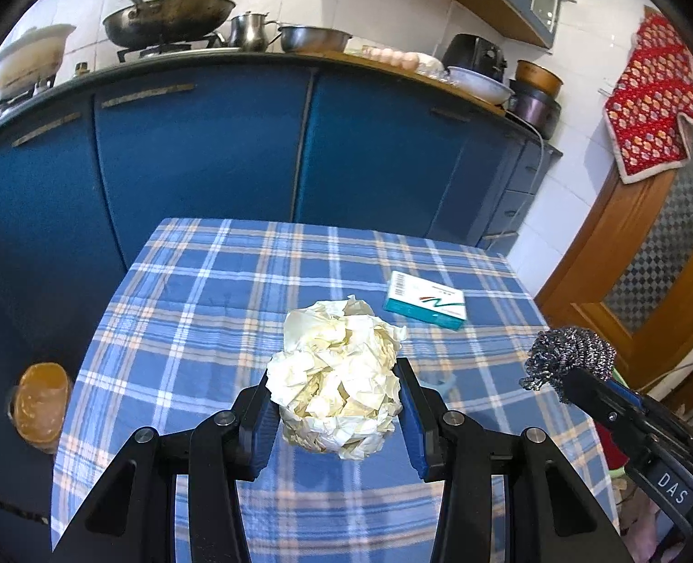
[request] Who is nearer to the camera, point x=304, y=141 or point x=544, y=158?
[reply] Point x=304, y=141.
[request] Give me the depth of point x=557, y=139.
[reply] 94.0 centimetres.
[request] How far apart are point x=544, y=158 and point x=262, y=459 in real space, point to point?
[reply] 140.9 centimetres.
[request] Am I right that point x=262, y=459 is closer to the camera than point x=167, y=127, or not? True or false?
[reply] True.
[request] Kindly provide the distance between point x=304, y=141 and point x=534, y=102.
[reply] 100.6 centimetres.
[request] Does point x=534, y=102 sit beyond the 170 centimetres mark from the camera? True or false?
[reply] False.
